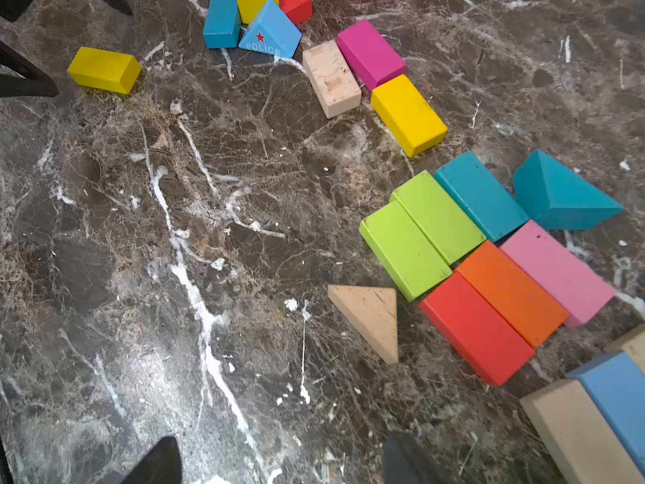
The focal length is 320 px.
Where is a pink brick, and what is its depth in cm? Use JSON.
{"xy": [543, 258], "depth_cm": 19.7}
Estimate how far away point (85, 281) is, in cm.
24.9
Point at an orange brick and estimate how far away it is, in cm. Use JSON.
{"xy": [508, 289], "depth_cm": 19.3}
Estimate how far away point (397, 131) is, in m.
0.242
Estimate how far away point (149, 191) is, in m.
0.265
